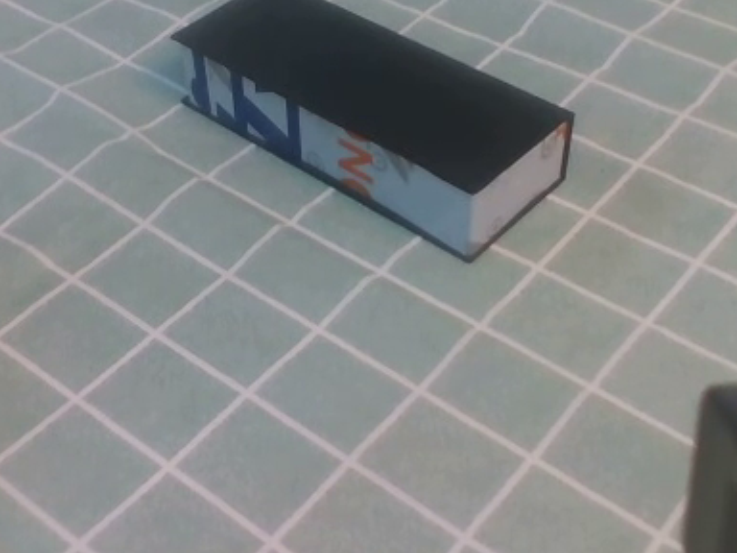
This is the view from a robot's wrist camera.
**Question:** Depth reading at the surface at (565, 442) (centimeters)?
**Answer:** 43.1

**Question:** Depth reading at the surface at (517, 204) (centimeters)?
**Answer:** 50.8

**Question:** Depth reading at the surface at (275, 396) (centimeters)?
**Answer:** 44.7

